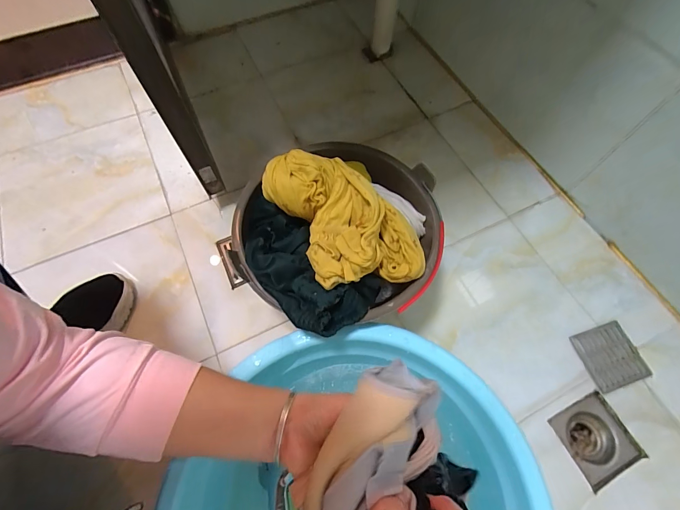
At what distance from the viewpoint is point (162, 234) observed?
624 millimetres

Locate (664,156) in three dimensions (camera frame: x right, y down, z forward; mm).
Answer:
(477, -144, 490)

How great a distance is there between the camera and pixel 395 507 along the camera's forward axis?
0.224 metres

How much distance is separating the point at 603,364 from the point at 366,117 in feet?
2.105

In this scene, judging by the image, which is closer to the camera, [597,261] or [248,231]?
[248,231]

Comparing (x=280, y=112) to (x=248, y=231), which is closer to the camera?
(x=248, y=231)

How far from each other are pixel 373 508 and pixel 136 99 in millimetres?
873

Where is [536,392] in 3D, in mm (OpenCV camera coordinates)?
(306, 214, 519)

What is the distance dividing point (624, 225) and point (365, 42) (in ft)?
2.127

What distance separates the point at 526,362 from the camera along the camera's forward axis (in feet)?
1.761

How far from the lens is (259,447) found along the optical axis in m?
0.291

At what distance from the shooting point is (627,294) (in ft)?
1.870

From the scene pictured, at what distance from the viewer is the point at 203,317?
0.562 meters

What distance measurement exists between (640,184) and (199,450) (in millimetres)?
707

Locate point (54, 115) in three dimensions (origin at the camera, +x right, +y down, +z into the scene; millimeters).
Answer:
(-631, -309, 736)

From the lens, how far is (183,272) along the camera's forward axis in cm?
59.9

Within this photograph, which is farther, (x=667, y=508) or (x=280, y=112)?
(x=280, y=112)

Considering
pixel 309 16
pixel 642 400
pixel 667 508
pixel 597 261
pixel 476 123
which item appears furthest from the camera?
pixel 309 16

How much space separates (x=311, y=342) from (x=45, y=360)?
244 millimetres

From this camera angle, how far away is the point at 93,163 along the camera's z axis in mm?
687

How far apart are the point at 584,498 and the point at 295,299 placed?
485 millimetres

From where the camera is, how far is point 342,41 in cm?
81.7

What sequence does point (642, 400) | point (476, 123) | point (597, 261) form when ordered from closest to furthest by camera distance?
point (642, 400) → point (597, 261) → point (476, 123)
